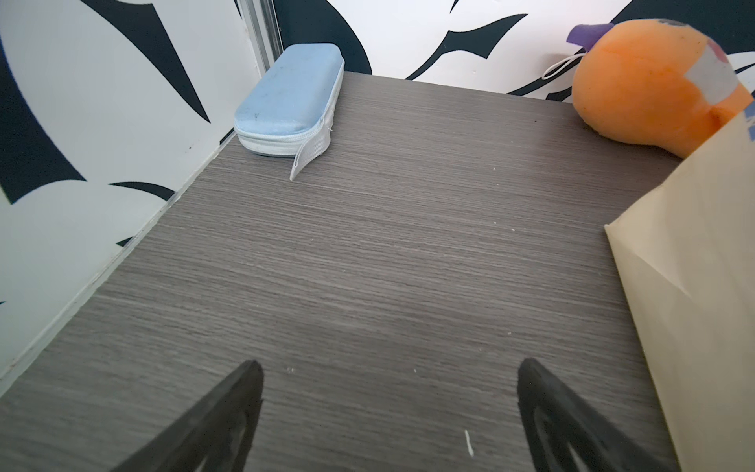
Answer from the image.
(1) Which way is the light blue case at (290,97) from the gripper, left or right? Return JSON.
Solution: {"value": "left"}
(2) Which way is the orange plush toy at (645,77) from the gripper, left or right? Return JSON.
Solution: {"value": "right"}
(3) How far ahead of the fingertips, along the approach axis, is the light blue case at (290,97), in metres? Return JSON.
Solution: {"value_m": 0.220}
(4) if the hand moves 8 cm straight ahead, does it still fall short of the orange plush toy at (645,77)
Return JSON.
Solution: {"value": true}
